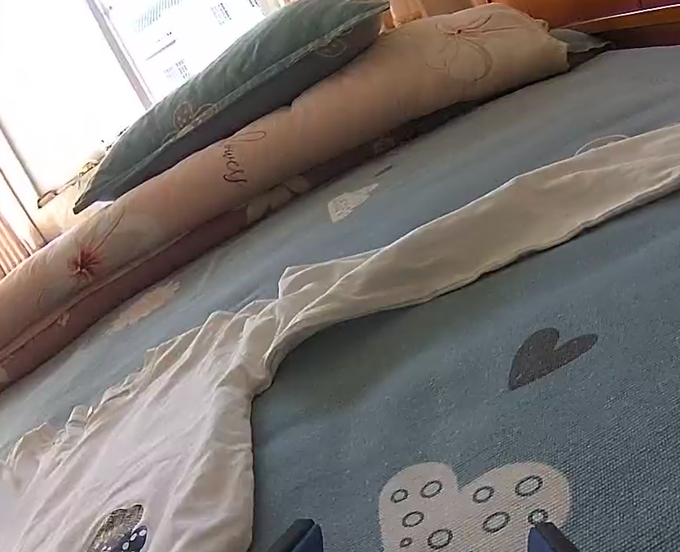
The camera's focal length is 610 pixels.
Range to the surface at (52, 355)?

That's 1133mm.

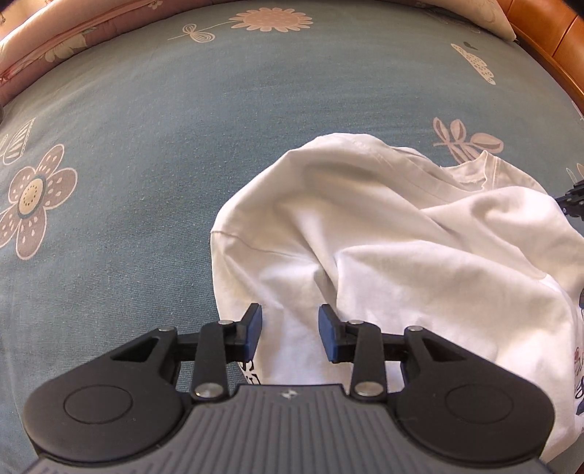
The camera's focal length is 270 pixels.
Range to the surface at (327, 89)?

That's 280mm.

